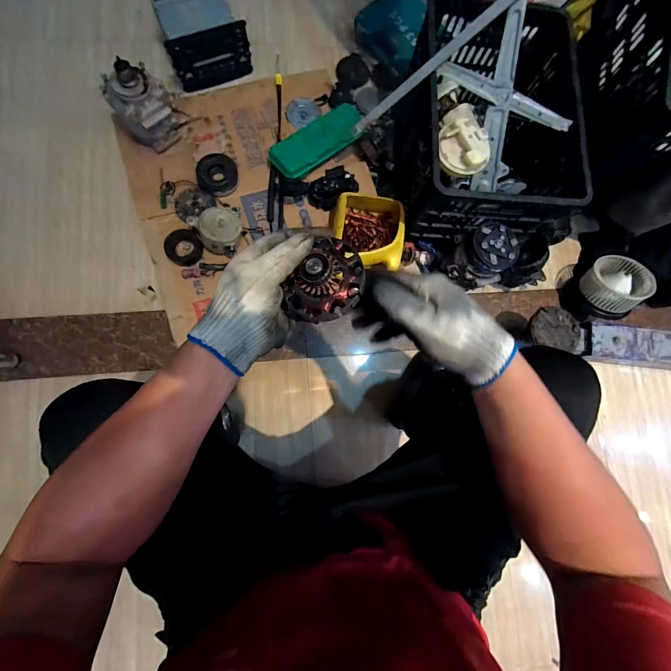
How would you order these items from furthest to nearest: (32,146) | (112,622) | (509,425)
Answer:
(32,146)
(112,622)
(509,425)

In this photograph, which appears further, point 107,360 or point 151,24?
point 151,24

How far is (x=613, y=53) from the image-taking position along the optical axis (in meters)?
0.72

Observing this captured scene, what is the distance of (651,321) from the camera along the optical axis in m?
1.00

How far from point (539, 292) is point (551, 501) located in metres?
0.83

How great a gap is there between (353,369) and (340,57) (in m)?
0.98

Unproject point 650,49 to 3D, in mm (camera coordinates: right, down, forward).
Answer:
(617, -561, 628)

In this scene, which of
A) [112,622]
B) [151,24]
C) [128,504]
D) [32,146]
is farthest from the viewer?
[151,24]

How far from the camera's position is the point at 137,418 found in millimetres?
260

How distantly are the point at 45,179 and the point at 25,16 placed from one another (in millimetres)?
528

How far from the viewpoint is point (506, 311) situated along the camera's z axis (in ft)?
3.08

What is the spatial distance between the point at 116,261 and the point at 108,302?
0.11 m

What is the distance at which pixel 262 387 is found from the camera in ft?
2.67

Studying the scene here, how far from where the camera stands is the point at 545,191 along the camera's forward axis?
806 millimetres

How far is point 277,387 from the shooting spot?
82.3 centimetres

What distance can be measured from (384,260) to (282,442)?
530 millimetres

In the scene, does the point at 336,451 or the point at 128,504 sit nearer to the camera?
the point at 128,504

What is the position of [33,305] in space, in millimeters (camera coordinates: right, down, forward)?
(-736, -74, 780)

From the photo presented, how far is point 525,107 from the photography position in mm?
690

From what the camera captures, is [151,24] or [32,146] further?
[151,24]

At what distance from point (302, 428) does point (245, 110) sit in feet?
3.02

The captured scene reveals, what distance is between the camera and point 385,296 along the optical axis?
0.904ft

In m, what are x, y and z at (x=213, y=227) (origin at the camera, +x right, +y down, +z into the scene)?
(-0.301, -0.267, 0.788)
